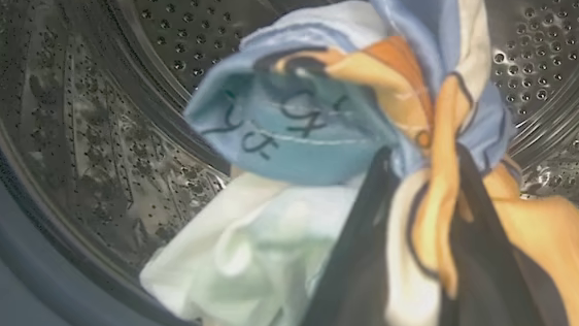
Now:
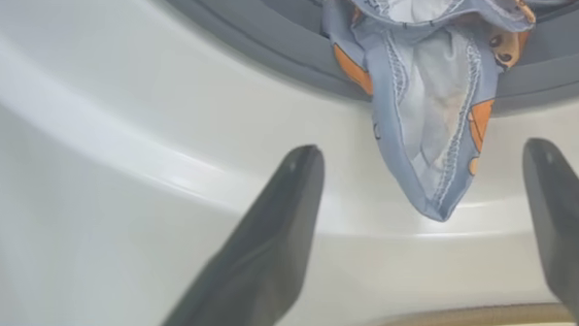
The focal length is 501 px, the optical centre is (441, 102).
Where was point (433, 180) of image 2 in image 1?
out of view
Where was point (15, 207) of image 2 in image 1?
out of view
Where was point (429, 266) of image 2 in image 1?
out of view
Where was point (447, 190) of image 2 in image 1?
out of view
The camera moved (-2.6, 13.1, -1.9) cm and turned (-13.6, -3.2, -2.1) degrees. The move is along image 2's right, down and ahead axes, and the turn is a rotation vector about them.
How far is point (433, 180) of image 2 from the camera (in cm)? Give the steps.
Same point in image 1: out of view, so can't triangulate
Estimated depth ≈ 20.9 cm
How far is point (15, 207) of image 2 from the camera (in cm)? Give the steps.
Same point in image 1: out of view, so can't triangulate
Estimated depth ≈ 24.4 cm
